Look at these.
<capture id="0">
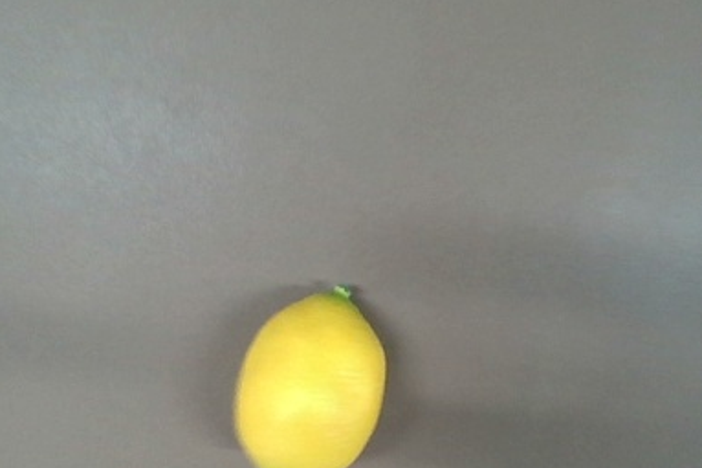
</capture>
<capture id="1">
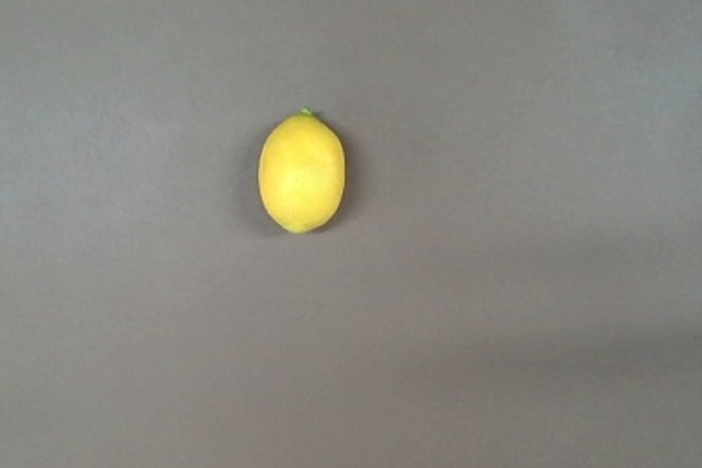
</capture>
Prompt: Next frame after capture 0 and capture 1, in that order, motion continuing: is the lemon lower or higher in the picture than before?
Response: higher

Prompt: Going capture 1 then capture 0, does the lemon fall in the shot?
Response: yes

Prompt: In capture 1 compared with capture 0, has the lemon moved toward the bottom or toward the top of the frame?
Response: toward the top

